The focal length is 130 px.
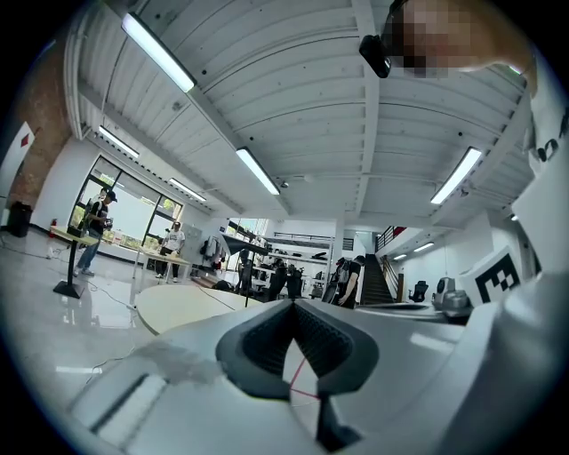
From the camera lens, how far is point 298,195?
2.686 metres

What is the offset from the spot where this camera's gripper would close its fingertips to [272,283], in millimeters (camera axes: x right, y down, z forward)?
(-226, 777, 1867)

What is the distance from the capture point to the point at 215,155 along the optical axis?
1.881m

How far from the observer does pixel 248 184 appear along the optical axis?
8.495 ft

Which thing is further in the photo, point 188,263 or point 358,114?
point 188,263

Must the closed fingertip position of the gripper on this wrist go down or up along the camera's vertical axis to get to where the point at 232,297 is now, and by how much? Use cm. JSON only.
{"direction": "down", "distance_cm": 48.4}

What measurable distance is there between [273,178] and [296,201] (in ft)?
2.748

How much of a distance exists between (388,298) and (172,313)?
5.191m

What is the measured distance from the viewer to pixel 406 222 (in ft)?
7.681

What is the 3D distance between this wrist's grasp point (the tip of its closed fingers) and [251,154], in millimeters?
1722

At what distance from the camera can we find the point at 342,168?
174.9 centimetres

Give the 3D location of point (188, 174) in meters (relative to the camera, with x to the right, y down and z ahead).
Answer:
(-2.072, -1.172, 2.329)

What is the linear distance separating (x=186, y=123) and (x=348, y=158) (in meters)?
2.273

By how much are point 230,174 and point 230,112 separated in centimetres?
128.4

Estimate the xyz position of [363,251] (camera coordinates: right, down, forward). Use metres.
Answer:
(2.581, 0.736, 4.143)

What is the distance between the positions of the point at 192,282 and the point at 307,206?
350.1 centimetres

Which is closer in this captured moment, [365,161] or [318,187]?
[365,161]

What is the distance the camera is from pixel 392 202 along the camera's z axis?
2146mm

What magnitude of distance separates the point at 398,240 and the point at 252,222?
16.560ft

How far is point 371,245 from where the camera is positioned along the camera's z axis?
589.5cm

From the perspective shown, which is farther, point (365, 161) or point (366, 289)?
point (366, 289)

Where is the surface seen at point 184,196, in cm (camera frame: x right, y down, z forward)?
(-305.1, -100.0, 338.2)

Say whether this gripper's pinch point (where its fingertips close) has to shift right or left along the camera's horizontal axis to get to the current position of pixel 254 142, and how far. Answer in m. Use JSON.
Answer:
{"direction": "left", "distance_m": 0.436}

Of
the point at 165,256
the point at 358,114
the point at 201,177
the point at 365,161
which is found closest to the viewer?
the point at 358,114

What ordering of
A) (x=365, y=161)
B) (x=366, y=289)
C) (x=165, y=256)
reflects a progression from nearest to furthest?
(x=365, y=161) → (x=165, y=256) → (x=366, y=289)

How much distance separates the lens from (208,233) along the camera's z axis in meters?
4.103

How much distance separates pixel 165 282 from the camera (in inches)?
85.82
